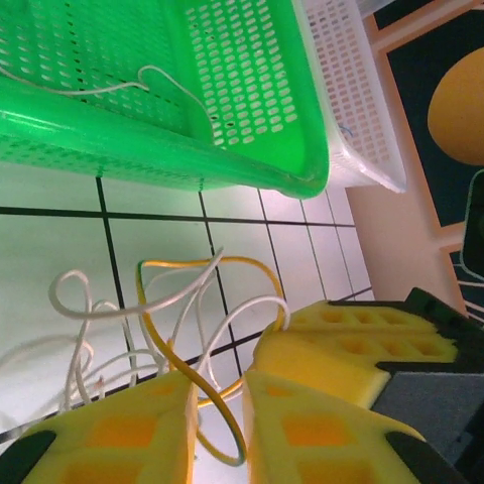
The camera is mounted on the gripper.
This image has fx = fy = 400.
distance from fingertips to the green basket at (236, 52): 299 mm
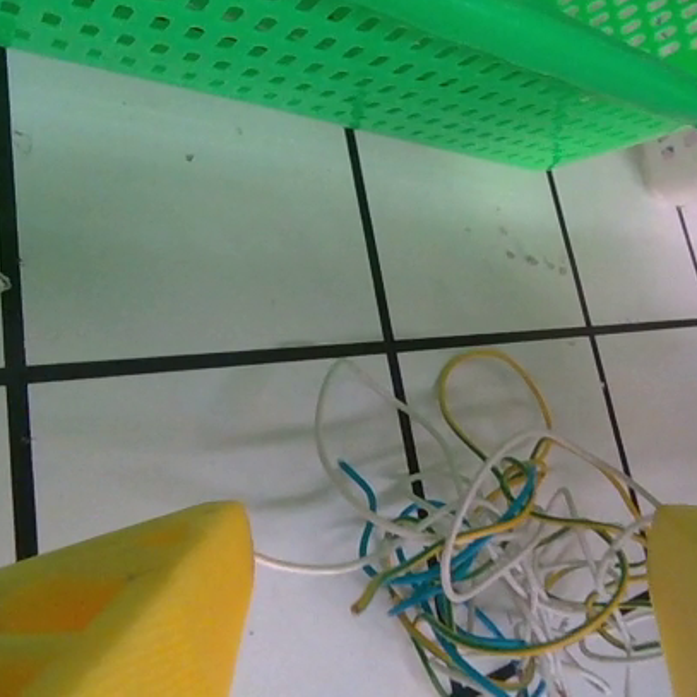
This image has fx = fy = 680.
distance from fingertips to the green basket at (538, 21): 98 mm
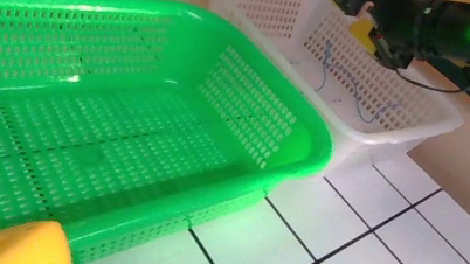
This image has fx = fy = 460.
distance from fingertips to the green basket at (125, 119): 416 mm
